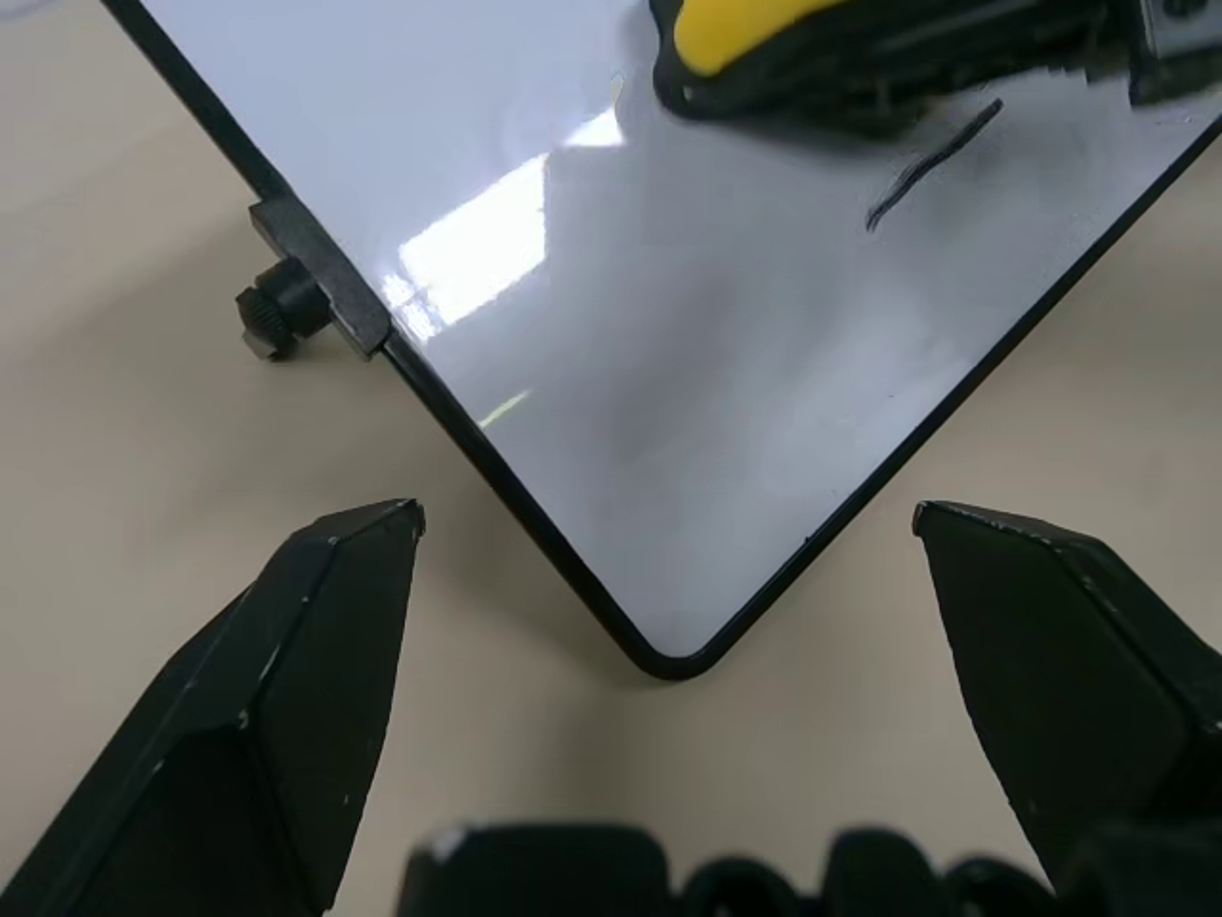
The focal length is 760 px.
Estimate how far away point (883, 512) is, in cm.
17.4
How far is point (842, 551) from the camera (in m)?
0.170
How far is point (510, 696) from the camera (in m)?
0.159
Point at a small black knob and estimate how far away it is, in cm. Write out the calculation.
Position in the image: (287, 306)
Endpoints: (254, 282), (304, 338)
Apparent size = √((304 - 254)² + (338 - 282)²) = 75 px
Physical size ≈ 1.2 cm
Distance from the camera = focal length × physical size / apparent size = 760 × 1.2 / 75 = 12.2 cm
